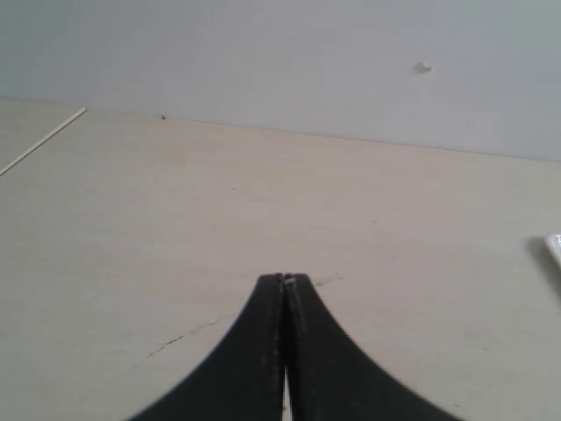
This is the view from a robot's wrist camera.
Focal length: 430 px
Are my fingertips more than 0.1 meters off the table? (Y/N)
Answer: Y
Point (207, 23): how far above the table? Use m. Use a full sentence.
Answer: Measured up from the table, point (207, 23) is at 0.154 meters.
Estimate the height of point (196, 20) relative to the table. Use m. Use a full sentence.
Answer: Relative to the table, the height of point (196, 20) is 0.155 meters.
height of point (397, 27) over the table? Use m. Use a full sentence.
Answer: Measured up from the table, point (397, 27) is at 0.171 meters.
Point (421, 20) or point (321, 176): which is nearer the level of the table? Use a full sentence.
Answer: Of point (421, 20) and point (321, 176), point (321, 176) is lower.
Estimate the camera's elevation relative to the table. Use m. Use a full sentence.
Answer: The lens's height over the table is 0.268 meters.
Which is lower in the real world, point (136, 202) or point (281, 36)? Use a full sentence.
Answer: The one that's lower is point (136, 202).
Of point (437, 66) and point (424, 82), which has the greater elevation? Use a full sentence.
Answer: The one that's higher is point (437, 66).
